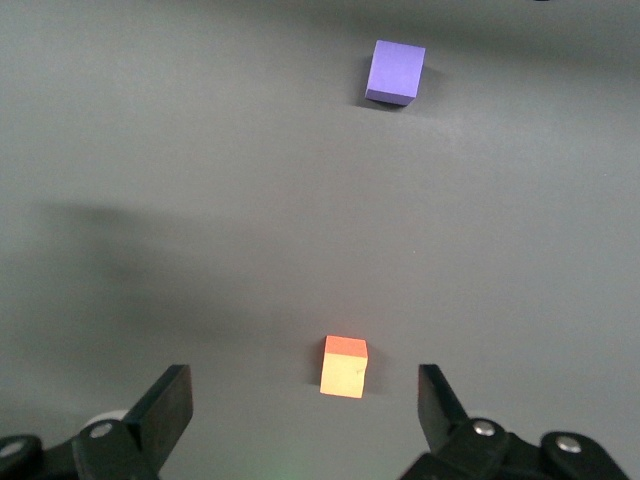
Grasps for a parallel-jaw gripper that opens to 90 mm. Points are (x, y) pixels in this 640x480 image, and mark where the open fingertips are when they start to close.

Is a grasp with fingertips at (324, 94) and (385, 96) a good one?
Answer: No

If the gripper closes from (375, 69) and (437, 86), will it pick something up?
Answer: No

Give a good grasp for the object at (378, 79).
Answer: [[361, 70], [423, 82]]

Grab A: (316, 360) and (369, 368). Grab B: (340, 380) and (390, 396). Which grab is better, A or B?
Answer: A

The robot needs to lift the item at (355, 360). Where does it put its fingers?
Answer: [[316, 362], [370, 368]]

